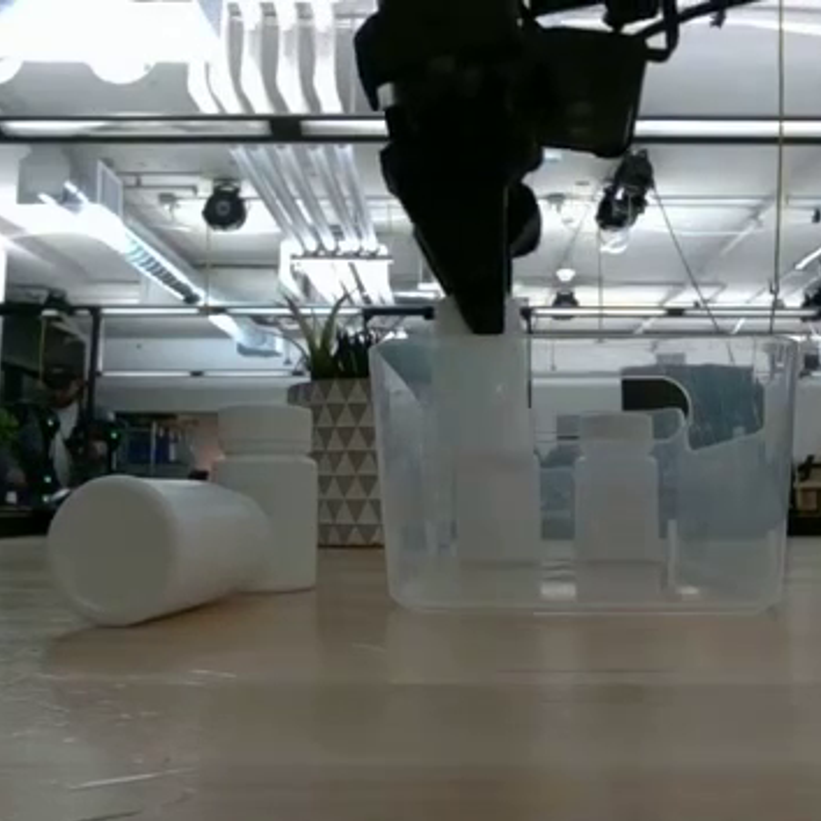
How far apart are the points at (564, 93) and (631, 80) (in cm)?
2.8
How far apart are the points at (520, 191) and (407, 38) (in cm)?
15.3
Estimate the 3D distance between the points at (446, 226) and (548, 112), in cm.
8.2
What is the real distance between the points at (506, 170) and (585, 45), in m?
0.071
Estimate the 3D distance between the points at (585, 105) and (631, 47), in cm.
2.8
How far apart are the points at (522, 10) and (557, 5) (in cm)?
12.9
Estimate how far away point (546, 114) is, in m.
0.339
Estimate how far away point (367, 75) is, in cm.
25.2
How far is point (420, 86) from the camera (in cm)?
31.8
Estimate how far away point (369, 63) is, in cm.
24.6
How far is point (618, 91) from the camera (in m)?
0.311
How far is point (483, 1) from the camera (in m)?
0.246
